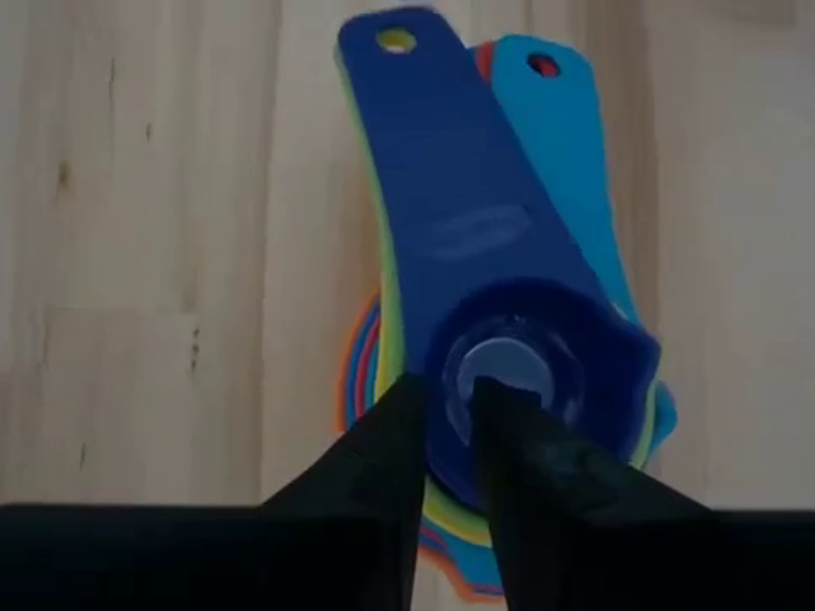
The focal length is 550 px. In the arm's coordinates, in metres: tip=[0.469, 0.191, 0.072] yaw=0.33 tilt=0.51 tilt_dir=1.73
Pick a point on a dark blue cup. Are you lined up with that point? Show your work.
Dark blue cup: pixel (542, 364)
Spot straight below the gripper: (453, 406)
Offset right in the picture ≈ 0.021 m
Offset up in the picture ≈ 0.010 m
Picture right, in the arm's axes = (cos(yaw), sin(yaw)) = (cos(0.33), sin(0.33)) = (0.946, 0.324)
Picture up, in the arm's axes = (-sin(yaw), cos(yaw)) = (-0.324, 0.946)
Move = offset right · picture right + offset up · picture up = 0.021 · (0.946, 0.324) + 0.010 · (-0.324, 0.946) = (0.017, 0.016) m
New position = tip + move = (0.469, 0.191) + (0.017, 0.016) = (0.486, 0.207) m
Distance to move = √(0.017² + 0.016²) = 0.023 m
Lined up (within 0.02 m)? 0.023 ≥ 0.02, so no
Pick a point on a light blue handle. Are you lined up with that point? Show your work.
Light blue handle: pixel (576, 155)
Spot straight below the gripper: (453, 406)
Offset right in the picture ≈ 0.032 m
Offset up in the picture ≈ 0.060 m
Picture right, in the arm's axes = (cos(yaw), sin(yaw)) = (cos(0.33), sin(0.33)) = (0.946, 0.324)
Picture up, in the arm's axes = (-sin(yaw), cos(yaw)) = (-0.324, 0.946)
Move = offset right · picture right + offset up · picture up = 0.032 · (0.946, 0.324) + 0.060 · (-0.324, 0.946) = (0.011, 0.067) m
New position = tip + move = (0.469, 0.191) + (0.011, 0.067) = (0.480, 0.258) m
Distance to move = √(0.011² + 0.067²) = 0.068 m
Lined up (within 0.02 m)? 0.068 ≥ 0.02, so no
